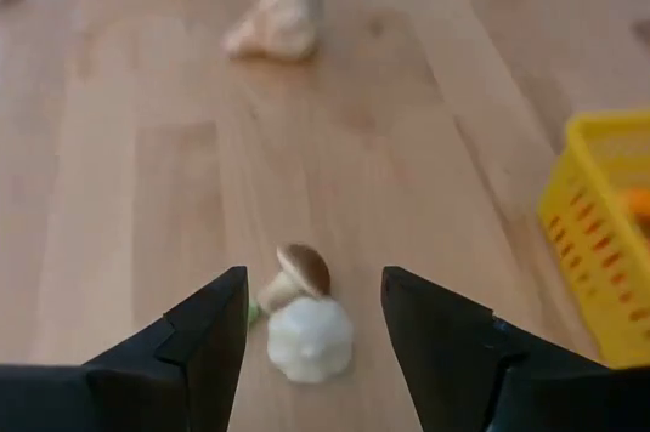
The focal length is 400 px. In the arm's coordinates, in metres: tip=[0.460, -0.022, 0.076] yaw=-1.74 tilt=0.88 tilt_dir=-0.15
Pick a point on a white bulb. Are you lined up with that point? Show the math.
White bulb: pixel (309, 327)
Going straight down, the gripper lands at: (312, 336)
Gap right in the picture: about -0.001 m
Gap up in the picture: about 0.004 m
Picture right, in the arm's axes = (cos(yaw), sin(yaw)) = (cos(-1.74), sin(-1.74)) = (-0.168, -0.986)
Picture up, in the arm's axes = (-sin(yaw), cos(yaw)) = (0.986, -0.168)
Move = gap right * picture right + gap up * picture up = -0.001 * (-0.168, -0.986) + 0.004 * (0.986, -0.168) = (0.004, 0.000) m
Target = tip + move = (0.460, -0.022) + (0.004, 0.000) = (0.464, -0.022) m
Distance to move = sqrt(0.004^2 + 0.000^2) = 0.004 m
Lined up (within 0.02 m)? 0.004 < 0.02, so yes
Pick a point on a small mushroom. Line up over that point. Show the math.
Small mushroom: pixel (304, 279)
Going straight down, the gripper lands at: (312, 336)
Gap right in the picture: about -0.002 m
Gap up in the picture: about 0.025 m
Picture right, in the arm's axes = (cos(yaw), sin(yaw)) = (cos(-1.74), sin(-1.74)) = (-0.168, -0.986)
Picture up, in the arm's axes = (-sin(yaw), cos(yaw)) = (0.986, -0.168)
Move = gap right * picture right + gap up * picture up = -0.002 * (-0.168, -0.986) + 0.025 * (0.986, -0.168) = (0.025, -0.002) m
Target = tip + move = (0.460, -0.022) + (0.025, -0.002) = (0.485, -0.024) m
Distance to move = sqrt(0.025^2 + (-0.002)^2) = 0.025 m
Already lined up (within 0.02 m)? 0.025 >= 0.02, so no
